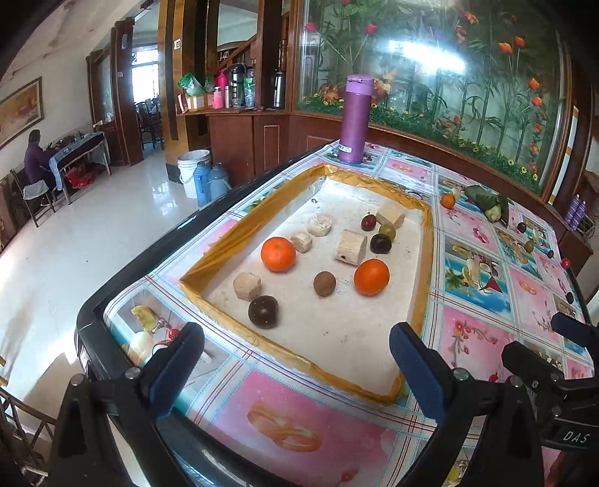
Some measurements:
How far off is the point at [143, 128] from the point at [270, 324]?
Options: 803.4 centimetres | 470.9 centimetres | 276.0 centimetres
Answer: 470.9 centimetres
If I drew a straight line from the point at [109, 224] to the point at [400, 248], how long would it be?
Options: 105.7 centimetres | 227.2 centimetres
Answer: 227.2 centimetres
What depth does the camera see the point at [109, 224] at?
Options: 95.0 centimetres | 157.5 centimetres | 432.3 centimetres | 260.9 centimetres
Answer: 157.5 centimetres
